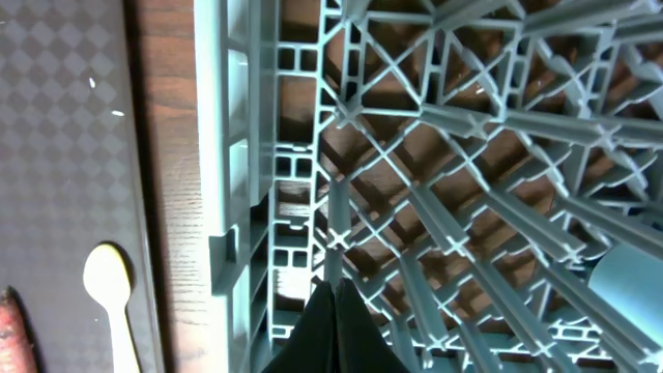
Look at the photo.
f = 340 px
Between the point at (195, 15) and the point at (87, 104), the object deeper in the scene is the point at (87, 104).
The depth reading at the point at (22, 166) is 24 centimeters.
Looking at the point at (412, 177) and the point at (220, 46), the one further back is the point at (412, 177).
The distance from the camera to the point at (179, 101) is 22 centimeters.
